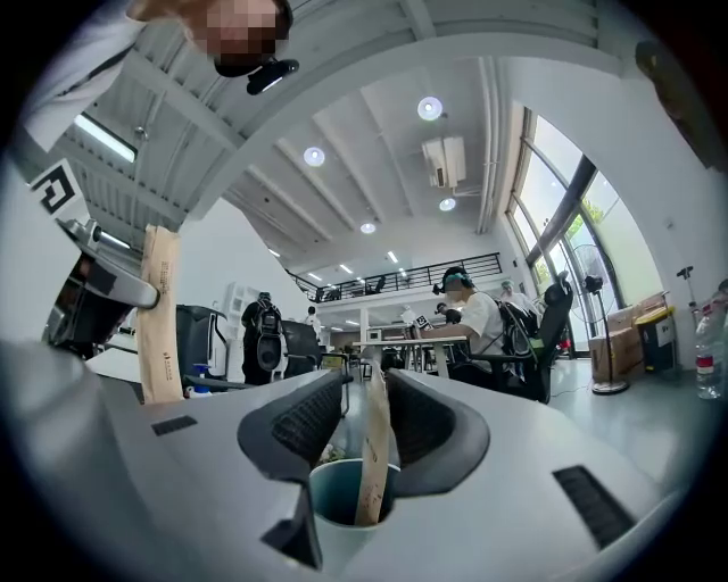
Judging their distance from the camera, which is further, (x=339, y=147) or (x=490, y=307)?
(x=339, y=147)

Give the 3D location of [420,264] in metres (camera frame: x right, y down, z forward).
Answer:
(1.852, -0.788, 5.557)

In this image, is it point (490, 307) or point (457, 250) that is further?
point (457, 250)

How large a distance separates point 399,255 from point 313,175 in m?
3.925

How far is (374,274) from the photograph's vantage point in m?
7.294

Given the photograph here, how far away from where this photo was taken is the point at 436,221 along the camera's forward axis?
18.456 ft

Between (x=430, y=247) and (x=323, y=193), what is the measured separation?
13.146 ft

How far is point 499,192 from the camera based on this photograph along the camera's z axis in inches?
133.67

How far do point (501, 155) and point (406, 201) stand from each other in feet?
10.891

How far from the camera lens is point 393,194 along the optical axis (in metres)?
5.380

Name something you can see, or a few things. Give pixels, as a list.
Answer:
- cup [338,502]
- paper-wrapped toothbrush [373,449]

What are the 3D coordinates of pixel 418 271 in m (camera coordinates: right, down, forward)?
(1.772, -0.559, 5.570)

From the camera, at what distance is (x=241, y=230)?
10.525 ft

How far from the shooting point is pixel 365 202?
18.987ft

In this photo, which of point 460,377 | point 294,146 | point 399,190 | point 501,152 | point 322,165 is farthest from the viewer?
point 399,190

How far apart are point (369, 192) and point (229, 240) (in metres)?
4.313

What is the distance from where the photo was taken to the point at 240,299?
9.355 ft

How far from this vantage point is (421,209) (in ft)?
18.491
